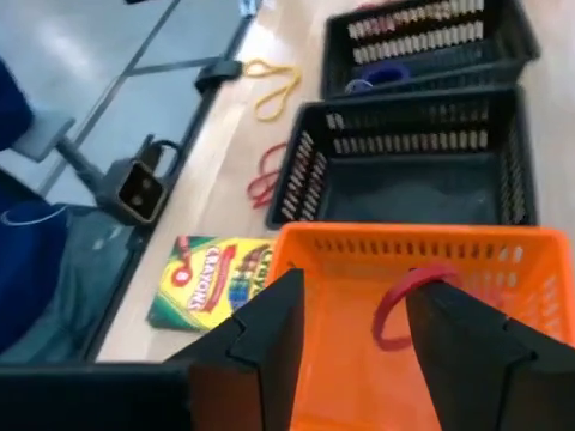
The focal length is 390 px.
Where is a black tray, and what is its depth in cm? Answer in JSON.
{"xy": [415, 157], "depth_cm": 30.6}
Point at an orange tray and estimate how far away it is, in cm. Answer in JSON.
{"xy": [361, 388], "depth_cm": 22.6}
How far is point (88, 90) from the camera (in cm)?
239.2
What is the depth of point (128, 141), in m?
1.95
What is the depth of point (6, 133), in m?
0.60
